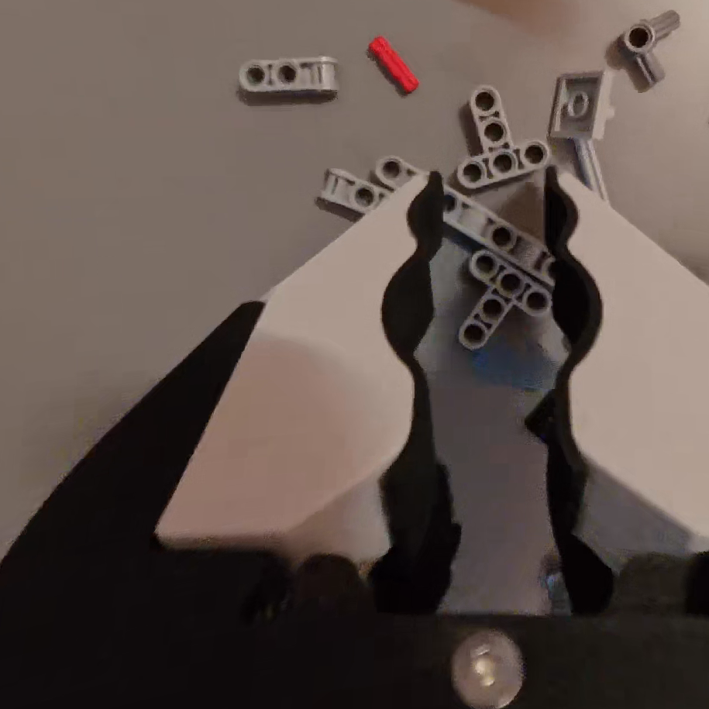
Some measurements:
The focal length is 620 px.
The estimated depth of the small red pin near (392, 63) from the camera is 0.148 meters.
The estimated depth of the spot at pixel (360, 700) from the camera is 0.054 meters.
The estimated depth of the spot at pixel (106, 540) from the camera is 0.074 meters.
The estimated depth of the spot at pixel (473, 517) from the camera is 0.178 meters.
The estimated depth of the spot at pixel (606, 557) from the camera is 0.075 meters.
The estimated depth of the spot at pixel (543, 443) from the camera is 0.168 meters.
